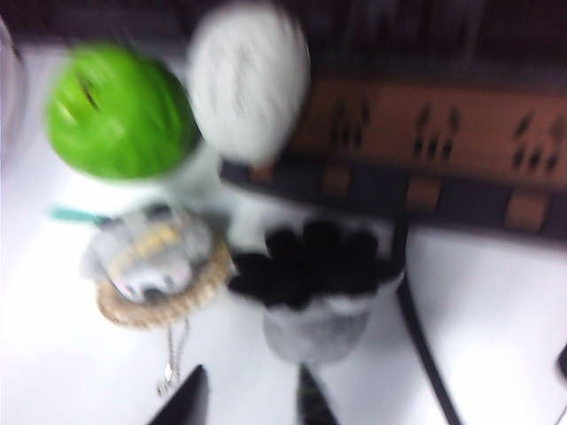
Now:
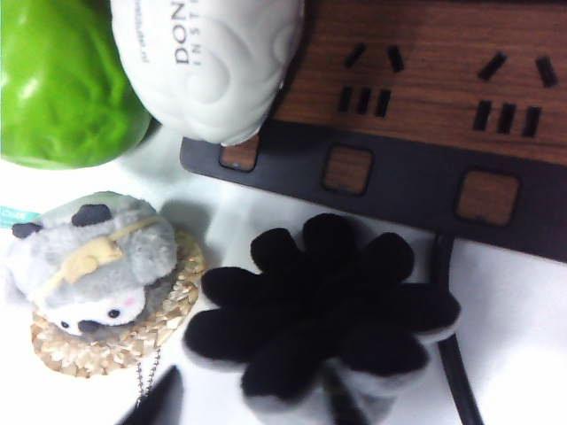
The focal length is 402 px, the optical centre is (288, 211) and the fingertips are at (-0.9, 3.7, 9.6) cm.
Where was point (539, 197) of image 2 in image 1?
[454, 194]
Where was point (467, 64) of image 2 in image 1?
[408, 117]
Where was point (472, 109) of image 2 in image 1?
[412, 143]
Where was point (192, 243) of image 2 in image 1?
[219, 240]
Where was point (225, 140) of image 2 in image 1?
[258, 160]
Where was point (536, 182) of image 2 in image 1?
[451, 186]
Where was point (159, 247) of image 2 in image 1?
[204, 234]
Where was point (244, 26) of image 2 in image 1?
[278, 93]
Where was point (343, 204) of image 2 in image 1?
[332, 202]
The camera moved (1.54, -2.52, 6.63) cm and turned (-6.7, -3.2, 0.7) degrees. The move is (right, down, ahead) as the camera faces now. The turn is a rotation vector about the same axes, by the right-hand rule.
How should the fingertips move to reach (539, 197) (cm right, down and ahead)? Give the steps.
In image 1: (454, 194)
Lens distortion: small
Without the rotation = (454, 194) rotated by (6.7, 3.2, -0.7) degrees = (483, 143)
Shift in x = 483 - 539 = -56 px
Pixels from centre = 483 - 288 = 195 px
Depth = (focal length * move right - pixels from centre * move ahead) / shift = (402 * 1.54 - 195 * 6.63) / (-56) = (619.08 - 1292.85) / (-56) = -673.77 / (-56) = 12.0 cm
Right of the camera = (x - centre x) * depth / focal length = (539 - 288) * 12.0 / 402 = 7.5 cm
Down from the camera = (y - centre y) * depth / focal length = (197 - 211) * 12.0 / 402 = -0.4 cm
Offset = (right, down, depth) - fingertips = (7.5, -0.4, 12.0) - (-0.9, 3.7, 9.6) = (8.4, -4.1, 2.4) cm
Between the fingers? no
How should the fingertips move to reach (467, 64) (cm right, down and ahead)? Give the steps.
In image 1: (408, 117)
Lens distortion: small
Without the rotation = (408, 117) rotated by (6.7, 3.2, -0.7) degrees = (436, 62)
Shift in x = 436 - 467 = -31 px
Pixels from centre = 436 - 288 = 148 px
Depth = (focal length * move right - pixels from centre * move ahead) / shift = (402 * 1.54 - 148 * 6.63) / (-31) = (619.08 - 981.24) / (-31) = -362.16 / (-31) = 11.7 cm
Right of the camera = (x - centre x) * depth / focal length = (467 - 288) * 11.7 / 402 = 5.2 cm
Down from the camera = (y - centre y) * depth / focal length = (64 - 211) * 11.7 / 402 = -4.3 cm
Offset = (right, down, depth) - fingertips = (5.2, -4.3, 11.7) - (-0.9, 3.7, 9.6) = (6.1, -8.0, 2.1) cm
Between the fingers? no
